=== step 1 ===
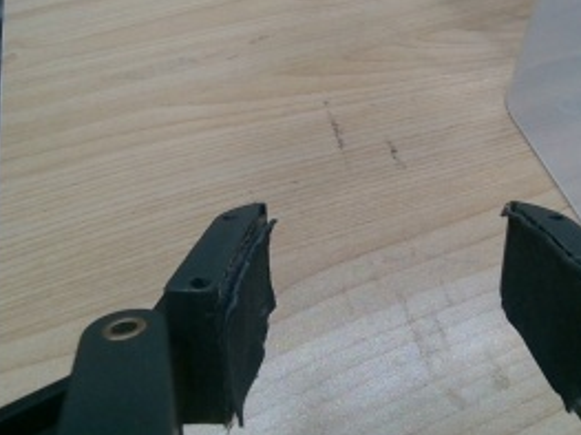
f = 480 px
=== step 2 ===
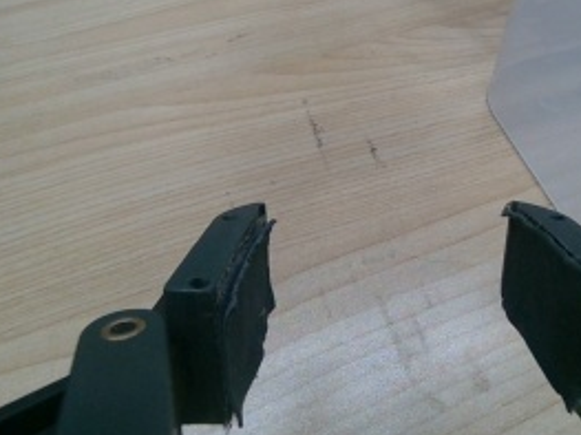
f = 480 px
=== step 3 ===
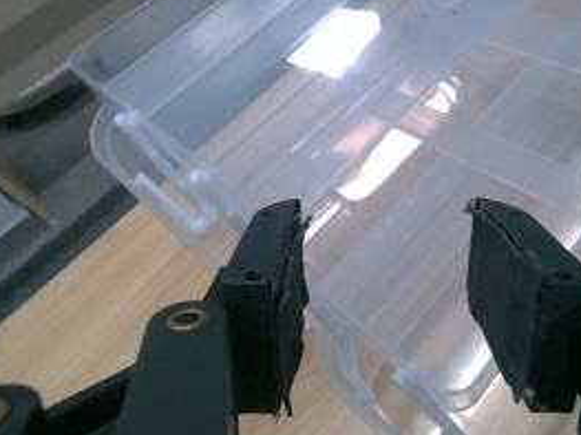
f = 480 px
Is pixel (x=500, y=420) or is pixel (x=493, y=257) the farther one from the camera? pixel (x=500, y=420)
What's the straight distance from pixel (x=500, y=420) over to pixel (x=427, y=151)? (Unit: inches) ~8.1 in
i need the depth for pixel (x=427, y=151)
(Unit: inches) ~14.9 in
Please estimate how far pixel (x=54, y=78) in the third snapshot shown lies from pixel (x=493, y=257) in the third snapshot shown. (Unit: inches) ~71.8 in
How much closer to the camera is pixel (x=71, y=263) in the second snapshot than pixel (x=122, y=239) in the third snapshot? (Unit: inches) 9.6 in
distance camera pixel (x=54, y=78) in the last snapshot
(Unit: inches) ~65.0 in
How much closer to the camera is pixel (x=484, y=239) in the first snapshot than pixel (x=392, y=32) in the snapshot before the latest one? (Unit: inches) 2.3 in
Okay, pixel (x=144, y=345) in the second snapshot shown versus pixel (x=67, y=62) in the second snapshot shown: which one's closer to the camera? pixel (x=144, y=345) in the second snapshot shown
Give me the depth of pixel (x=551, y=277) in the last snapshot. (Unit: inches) ~2.7 in
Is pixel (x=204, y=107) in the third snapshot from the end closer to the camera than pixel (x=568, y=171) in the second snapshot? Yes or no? no
